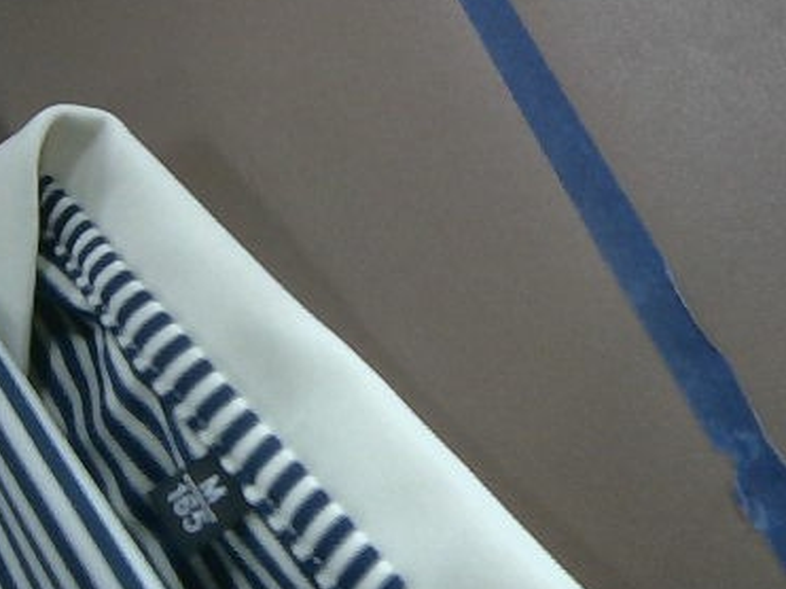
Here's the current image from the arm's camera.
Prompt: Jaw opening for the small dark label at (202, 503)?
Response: 1.6 cm

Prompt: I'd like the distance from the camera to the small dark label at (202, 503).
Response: 17.5 cm

